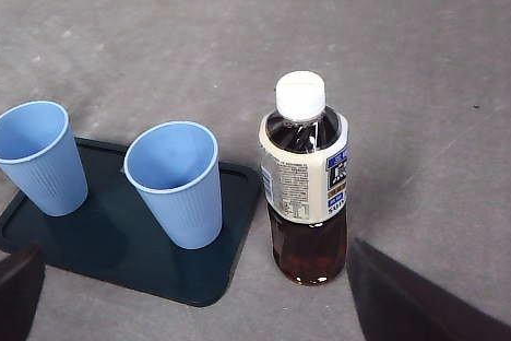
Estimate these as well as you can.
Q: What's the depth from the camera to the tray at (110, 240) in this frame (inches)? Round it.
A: Around 19 in
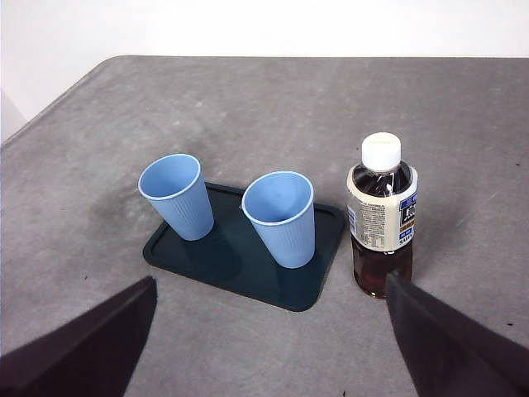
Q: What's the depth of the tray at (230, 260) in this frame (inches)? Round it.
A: Around 20 in
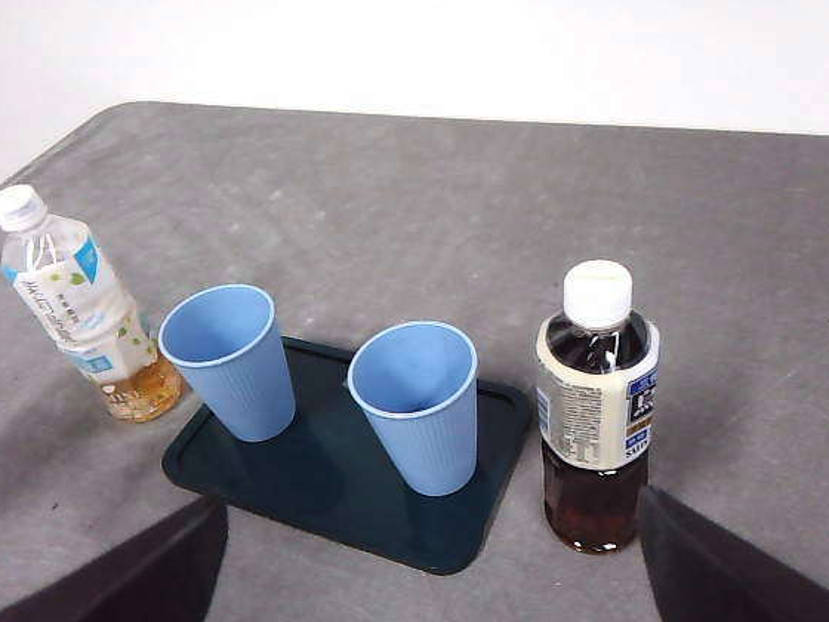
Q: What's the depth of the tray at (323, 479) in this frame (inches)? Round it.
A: Around 19 in
